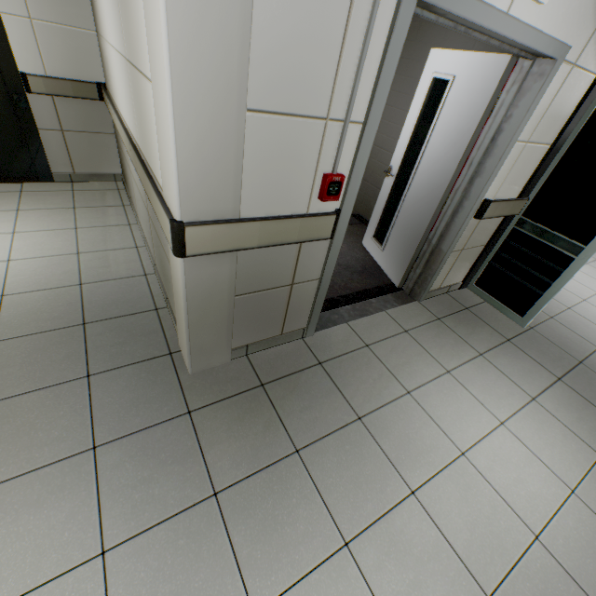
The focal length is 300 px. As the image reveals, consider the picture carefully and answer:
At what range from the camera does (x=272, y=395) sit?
6.75 feet

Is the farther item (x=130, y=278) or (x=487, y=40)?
(x=130, y=278)

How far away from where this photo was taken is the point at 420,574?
146cm

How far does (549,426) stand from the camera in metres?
2.28

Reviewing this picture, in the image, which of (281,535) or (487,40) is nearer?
(281,535)

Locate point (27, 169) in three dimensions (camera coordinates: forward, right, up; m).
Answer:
(3.73, -3.38, 1.61)

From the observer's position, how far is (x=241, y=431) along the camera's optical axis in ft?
6.00

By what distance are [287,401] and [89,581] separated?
4.00ft

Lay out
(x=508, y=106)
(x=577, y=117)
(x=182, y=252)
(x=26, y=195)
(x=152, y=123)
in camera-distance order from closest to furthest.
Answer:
(x=182, y=252) < (x=152, y=123) < (x=508, y=106) < (x=577, y=117) < (x=26, y=195)

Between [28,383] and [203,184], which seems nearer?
[203,184]

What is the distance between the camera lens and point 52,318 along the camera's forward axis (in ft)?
7.26

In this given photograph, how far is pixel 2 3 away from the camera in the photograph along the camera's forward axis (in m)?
2.82

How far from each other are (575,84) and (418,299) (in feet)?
6.73

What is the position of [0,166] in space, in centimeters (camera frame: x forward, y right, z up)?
(359, -359, 159)

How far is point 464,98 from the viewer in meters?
2.46

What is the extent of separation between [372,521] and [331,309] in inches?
66.3

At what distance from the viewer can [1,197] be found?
3.34 metres

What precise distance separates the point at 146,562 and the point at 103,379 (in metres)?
1.06

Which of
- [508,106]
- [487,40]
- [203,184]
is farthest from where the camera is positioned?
[508,106]

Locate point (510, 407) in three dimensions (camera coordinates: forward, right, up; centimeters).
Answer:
(236, 168, -86)

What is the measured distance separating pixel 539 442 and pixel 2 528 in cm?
316

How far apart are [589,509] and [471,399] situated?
2.76 ft

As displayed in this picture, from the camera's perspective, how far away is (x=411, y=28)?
3.53 meters
